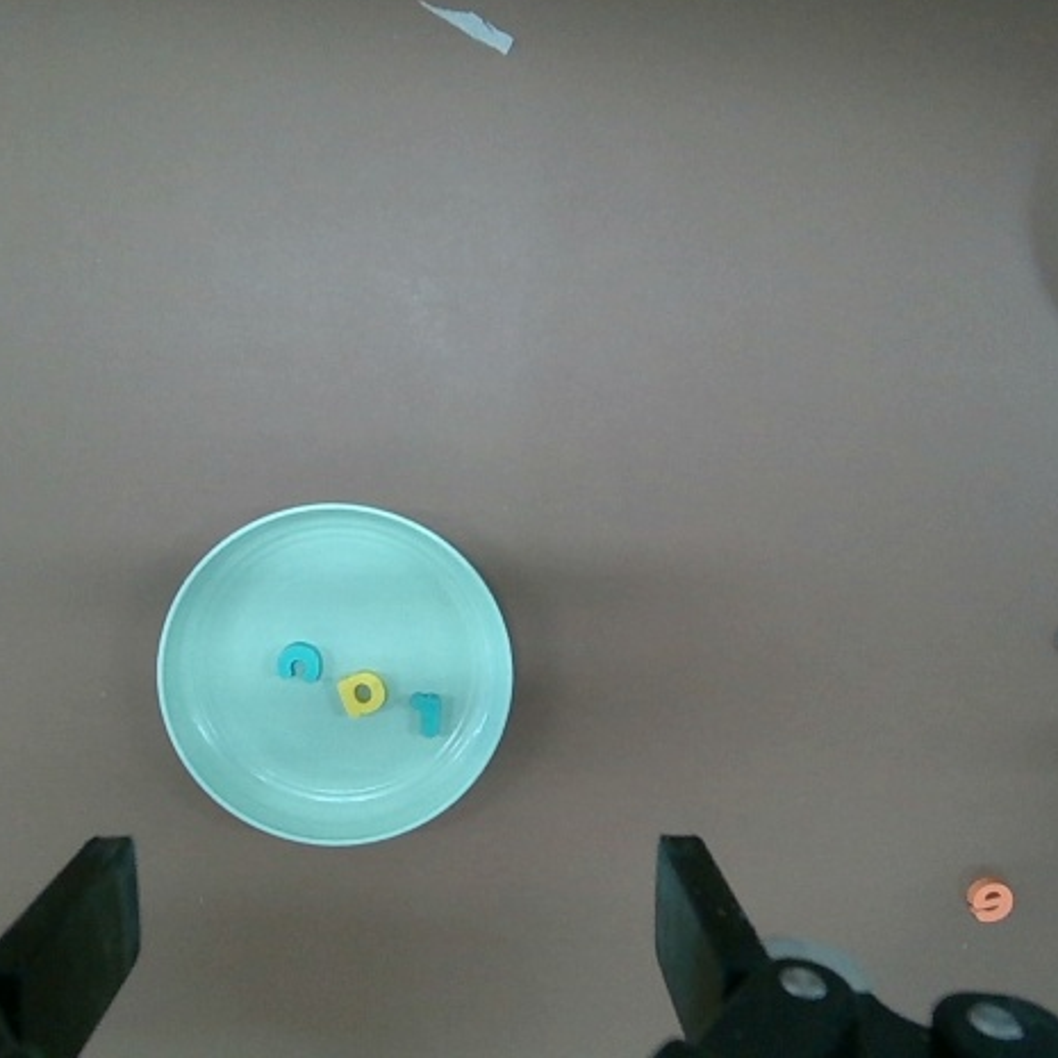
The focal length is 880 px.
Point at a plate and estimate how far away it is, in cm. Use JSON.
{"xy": [353, 581], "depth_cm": 50.7}
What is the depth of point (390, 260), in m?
0.492
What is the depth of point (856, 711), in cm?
53.5
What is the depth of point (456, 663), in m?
0.513
